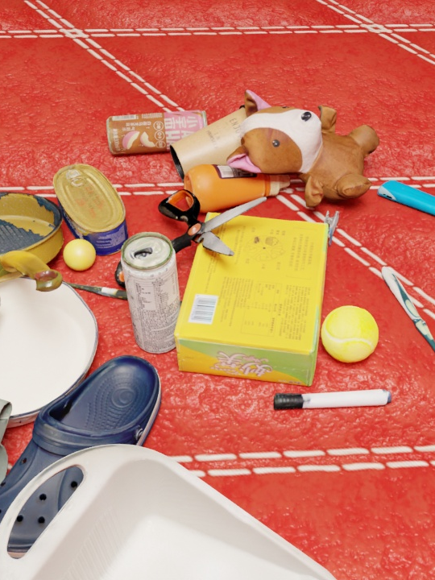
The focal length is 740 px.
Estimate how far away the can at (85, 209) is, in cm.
99.6
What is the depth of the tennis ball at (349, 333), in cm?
84.6
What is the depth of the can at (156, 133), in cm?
110.5
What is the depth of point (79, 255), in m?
0.924
